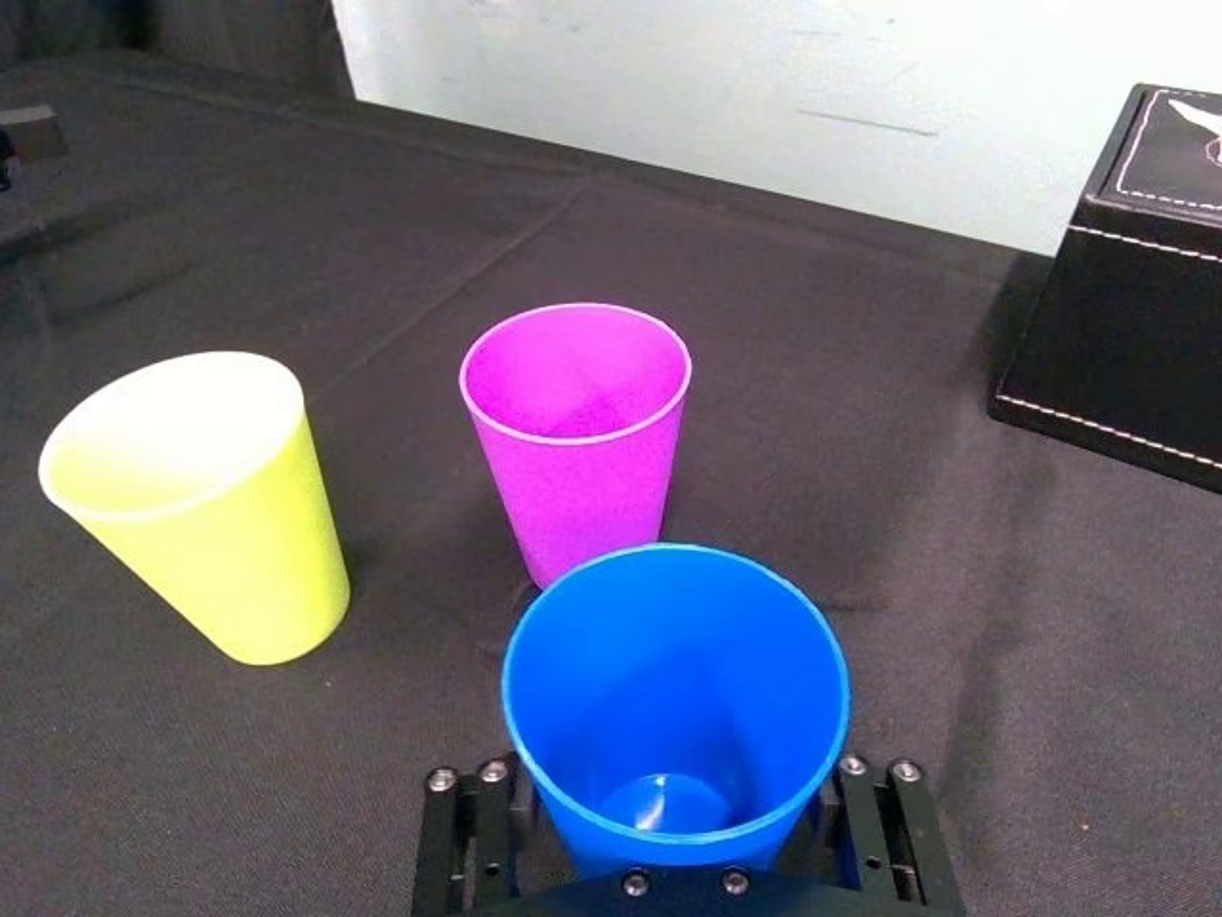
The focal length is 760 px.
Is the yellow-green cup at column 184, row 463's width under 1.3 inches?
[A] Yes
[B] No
[B]
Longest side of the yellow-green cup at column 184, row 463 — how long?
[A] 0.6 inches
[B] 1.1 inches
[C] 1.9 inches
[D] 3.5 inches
[D]
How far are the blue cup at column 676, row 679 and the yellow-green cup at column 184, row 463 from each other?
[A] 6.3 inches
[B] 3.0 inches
[A]
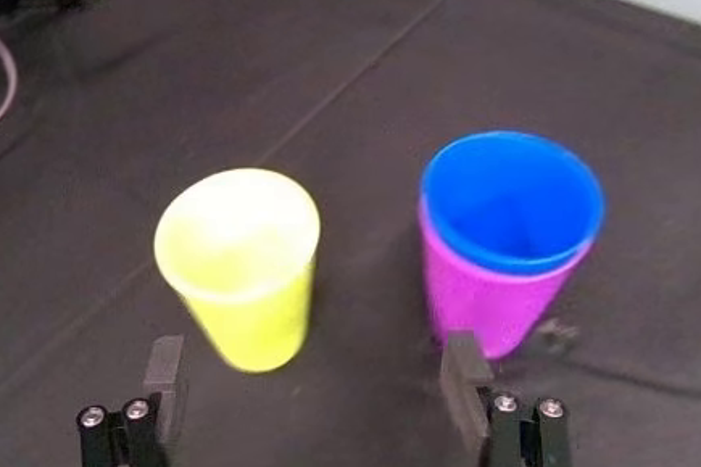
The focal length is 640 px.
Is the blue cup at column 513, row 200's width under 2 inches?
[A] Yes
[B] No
[B]
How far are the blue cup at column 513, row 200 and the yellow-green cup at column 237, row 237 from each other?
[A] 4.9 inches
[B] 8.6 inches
[A]
